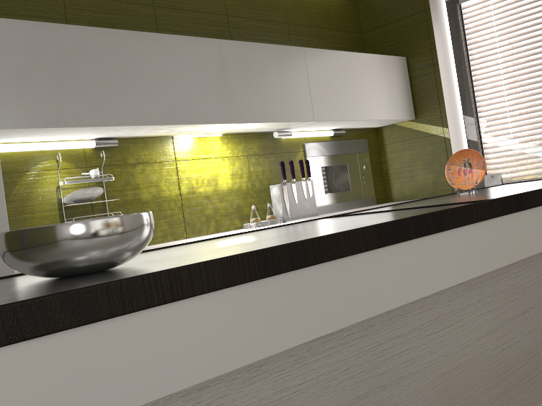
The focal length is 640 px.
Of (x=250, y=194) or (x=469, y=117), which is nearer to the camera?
(x=250, y=194)

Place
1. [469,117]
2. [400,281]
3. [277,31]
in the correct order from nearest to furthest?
[400,281], [277,31], [469,117]

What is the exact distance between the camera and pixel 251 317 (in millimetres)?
1161

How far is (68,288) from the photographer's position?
1.01 metres

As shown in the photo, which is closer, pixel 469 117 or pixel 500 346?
pixel 500 346

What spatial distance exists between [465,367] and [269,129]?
78.3 inches

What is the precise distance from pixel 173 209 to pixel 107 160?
1.46ft

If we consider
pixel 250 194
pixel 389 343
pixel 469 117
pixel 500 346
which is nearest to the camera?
pixel 389 343

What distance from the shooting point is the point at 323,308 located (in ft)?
4.26

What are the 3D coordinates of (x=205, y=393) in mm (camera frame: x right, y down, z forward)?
(-135, 393, 1325)

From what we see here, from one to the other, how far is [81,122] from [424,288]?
64.4 inches

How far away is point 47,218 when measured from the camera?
110 inches

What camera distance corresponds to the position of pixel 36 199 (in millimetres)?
2776

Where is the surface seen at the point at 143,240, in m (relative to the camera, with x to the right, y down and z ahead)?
(-0.25, 0.07, 1.25)

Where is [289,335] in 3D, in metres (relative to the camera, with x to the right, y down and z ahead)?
(0.03, 0.25, 1.22)

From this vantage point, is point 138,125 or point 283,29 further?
point 283,29

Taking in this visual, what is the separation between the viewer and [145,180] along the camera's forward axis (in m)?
3.19

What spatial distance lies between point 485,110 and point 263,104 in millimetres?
1711

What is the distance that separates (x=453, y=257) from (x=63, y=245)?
3.29ft

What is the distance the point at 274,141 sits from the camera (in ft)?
12.7

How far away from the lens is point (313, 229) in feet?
5.59

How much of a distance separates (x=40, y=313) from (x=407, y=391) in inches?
48.6

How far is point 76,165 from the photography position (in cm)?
292
